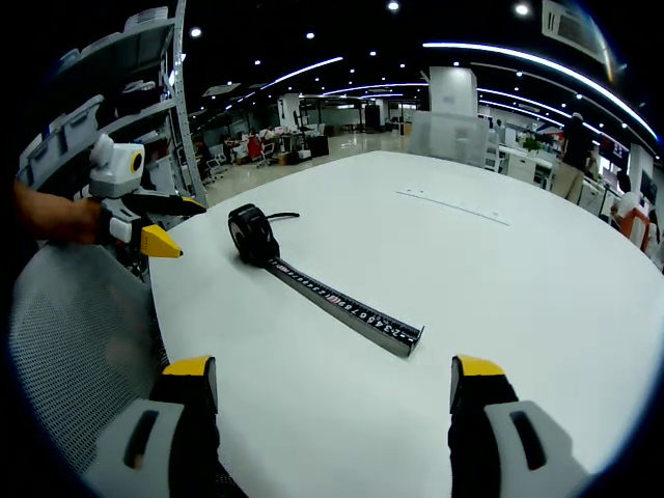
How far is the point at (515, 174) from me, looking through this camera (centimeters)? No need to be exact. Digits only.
204

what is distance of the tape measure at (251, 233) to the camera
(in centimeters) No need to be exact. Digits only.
30

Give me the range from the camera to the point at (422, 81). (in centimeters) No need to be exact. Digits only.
434

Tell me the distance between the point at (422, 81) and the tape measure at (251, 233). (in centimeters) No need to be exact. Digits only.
686

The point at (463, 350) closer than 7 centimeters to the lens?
No

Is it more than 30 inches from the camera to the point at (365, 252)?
No

